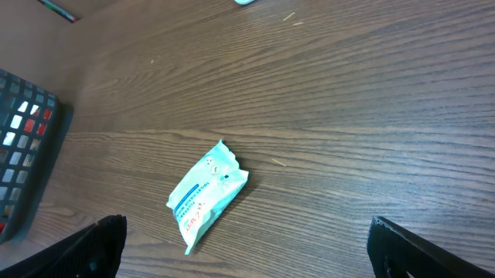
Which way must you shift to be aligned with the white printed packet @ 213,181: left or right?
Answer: left
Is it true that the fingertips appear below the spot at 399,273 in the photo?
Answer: no
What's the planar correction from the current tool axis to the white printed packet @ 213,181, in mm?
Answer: left: 39; down: 100
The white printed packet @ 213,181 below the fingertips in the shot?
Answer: no
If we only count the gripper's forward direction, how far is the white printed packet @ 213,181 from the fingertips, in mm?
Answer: 179
